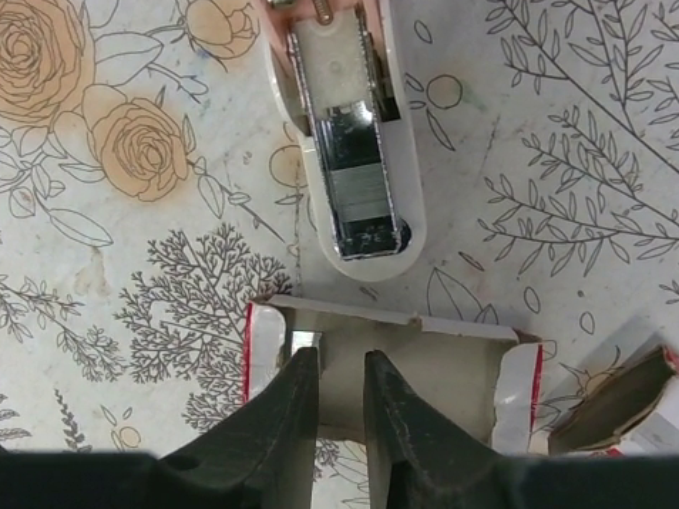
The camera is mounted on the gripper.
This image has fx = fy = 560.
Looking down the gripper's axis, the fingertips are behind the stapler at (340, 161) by 2.3 centimetres.
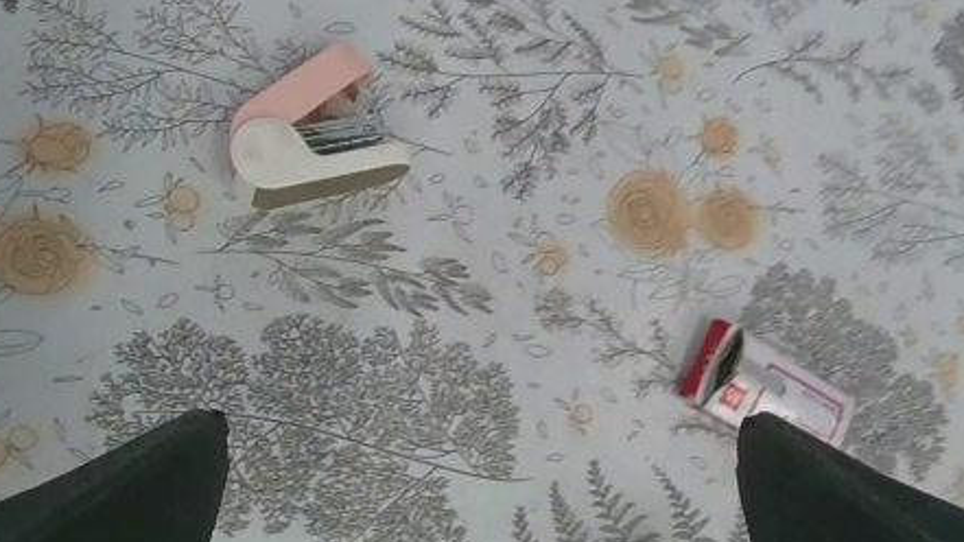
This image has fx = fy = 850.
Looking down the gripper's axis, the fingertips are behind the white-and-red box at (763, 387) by 12.7 centimetres.
